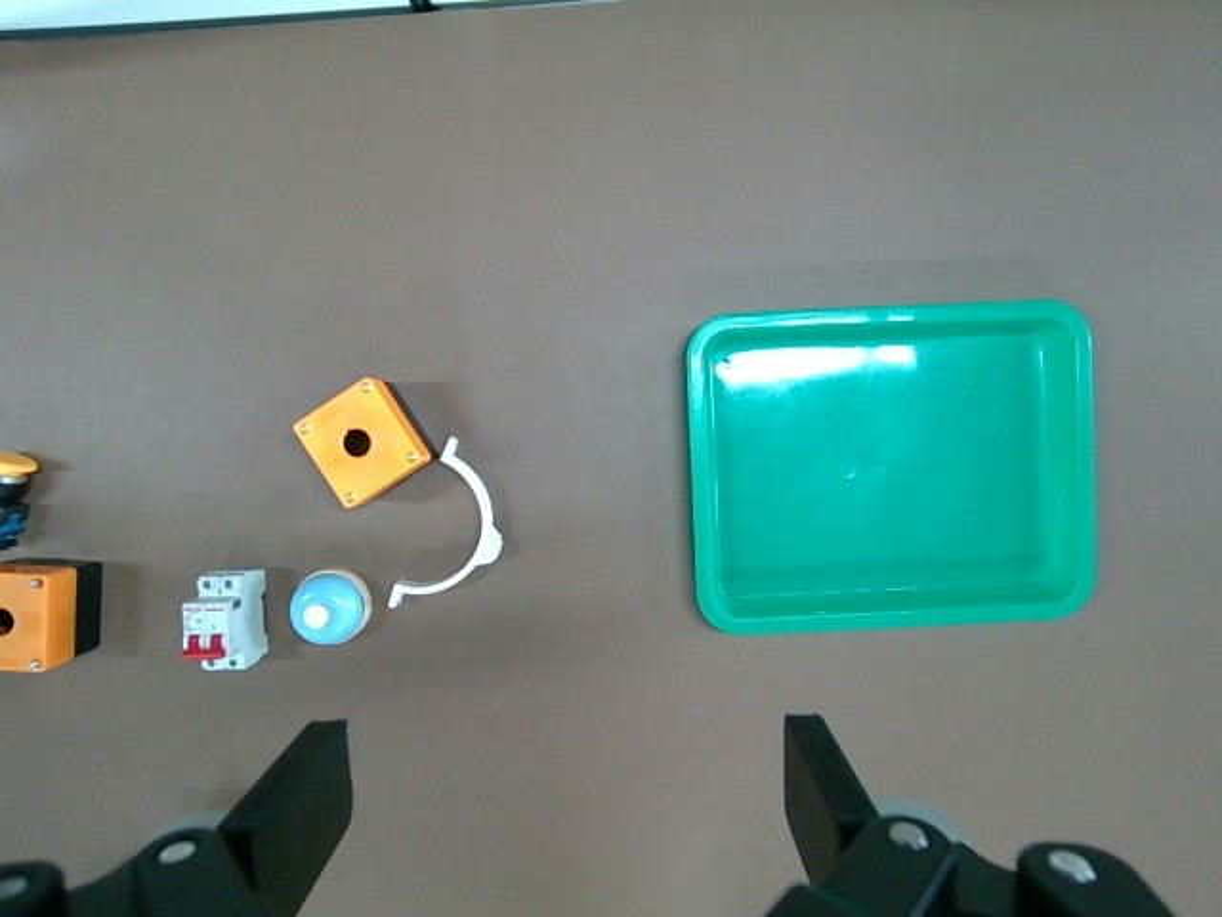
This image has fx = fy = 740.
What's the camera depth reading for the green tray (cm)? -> Roughly 63.2 centimeters.
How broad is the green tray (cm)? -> Roughly 33.2 centimeters.
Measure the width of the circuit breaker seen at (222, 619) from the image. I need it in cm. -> Roughly 6.4 centimeters.
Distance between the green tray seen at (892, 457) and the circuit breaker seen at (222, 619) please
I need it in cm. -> Roughly 56.2 centimeters.
